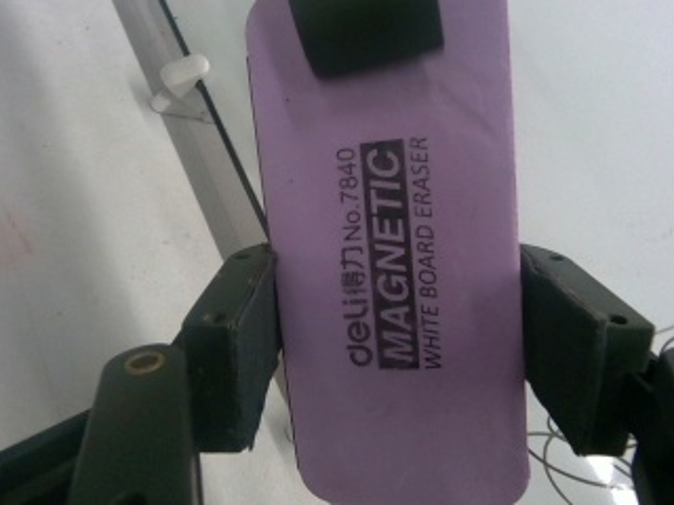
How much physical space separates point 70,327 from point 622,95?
24.2 cm

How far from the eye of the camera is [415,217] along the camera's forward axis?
0.08m

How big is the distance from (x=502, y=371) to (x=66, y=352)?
5.45 inches

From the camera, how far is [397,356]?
0.08m

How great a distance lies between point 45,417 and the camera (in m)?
0.14

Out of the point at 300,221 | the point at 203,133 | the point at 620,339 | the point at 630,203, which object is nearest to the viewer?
the point at 620,339

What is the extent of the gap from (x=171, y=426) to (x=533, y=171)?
0.18 meters

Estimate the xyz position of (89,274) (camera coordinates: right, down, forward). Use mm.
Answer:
(-90, 8, 169)

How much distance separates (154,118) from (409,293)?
19.4 cm

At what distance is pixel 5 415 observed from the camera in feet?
0.44

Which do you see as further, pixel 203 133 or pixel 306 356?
pixel 203 133

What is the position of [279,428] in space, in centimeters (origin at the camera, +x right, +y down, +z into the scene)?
(-2.4, 7.2, 18.9)

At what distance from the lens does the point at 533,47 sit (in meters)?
0.21

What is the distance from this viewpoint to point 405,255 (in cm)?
7.8

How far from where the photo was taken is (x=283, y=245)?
0.285 feet

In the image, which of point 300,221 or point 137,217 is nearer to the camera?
point 300,221

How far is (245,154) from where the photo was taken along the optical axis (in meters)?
0.21

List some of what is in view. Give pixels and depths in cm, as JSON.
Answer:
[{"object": "purple magnetic whiteboard eraser", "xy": [386, 253], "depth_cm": 7.9}]
